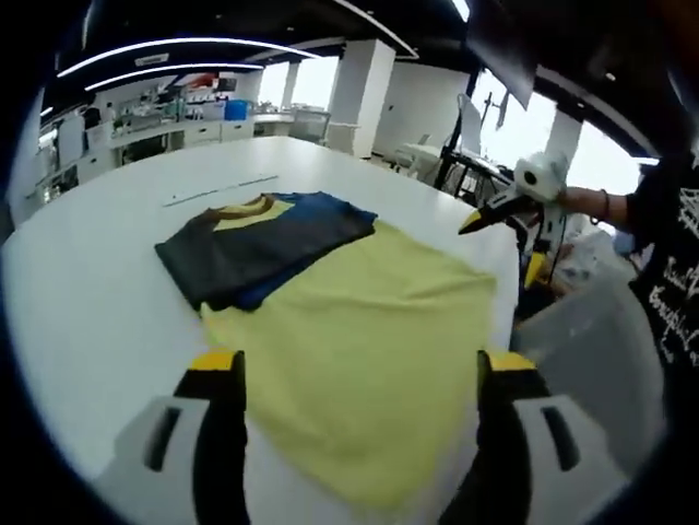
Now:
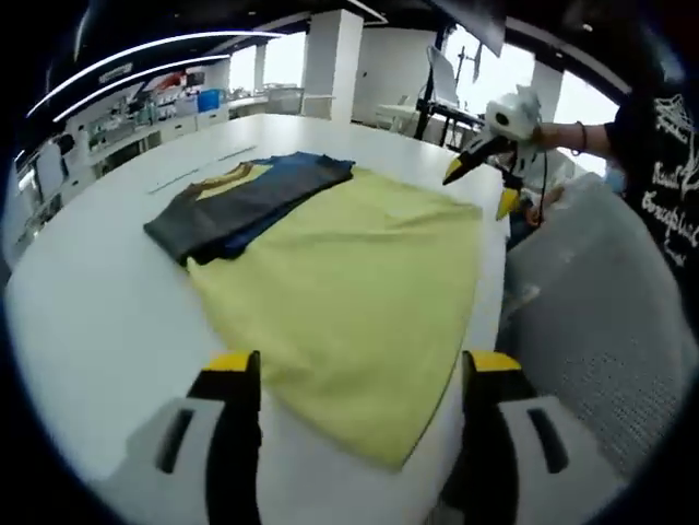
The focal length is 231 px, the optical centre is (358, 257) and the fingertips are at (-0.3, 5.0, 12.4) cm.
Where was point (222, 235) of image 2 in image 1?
[239, 285]
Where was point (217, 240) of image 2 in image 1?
[234, 289]
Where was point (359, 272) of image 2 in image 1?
[373, 346]
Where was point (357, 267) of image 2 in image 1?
[371, 339]
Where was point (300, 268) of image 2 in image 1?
[316, 335]
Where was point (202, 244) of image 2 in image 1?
[218, 291]
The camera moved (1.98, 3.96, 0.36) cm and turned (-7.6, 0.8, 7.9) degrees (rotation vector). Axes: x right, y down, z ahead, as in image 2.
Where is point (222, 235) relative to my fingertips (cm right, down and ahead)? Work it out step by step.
Same point in image 1: (239, 285)
Lens distortion: too large to triangulate
Estimated depth ≈ 21.9 cm
Right of the camera ≈ -14.9 cm
Down from the camera ≈ -2.4 cm
Offset = (right, down, depth) - fingertips = (-14.9, -2.4, 21.9) - (-0.3, 5.0, 12.4) = (-14.6, -7.4, 9.5) cm
Between the fingers? no
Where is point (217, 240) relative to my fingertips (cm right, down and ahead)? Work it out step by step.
Same point in image 1: (234, 289)
Lens distortion: too large to triangulate
Estimated depth ≈ 21.2 cm
Right of the camera ≈ -15.0 cm
Down from the camera ≈ -1.8 cm
Offset = (right, down, depth) - fingertips = (-15.0, -1.8, 21.2) - (-0.3, 5.0, 12.4) = (-14.7, -6.8, 8.8) cm
Between the fingers? no
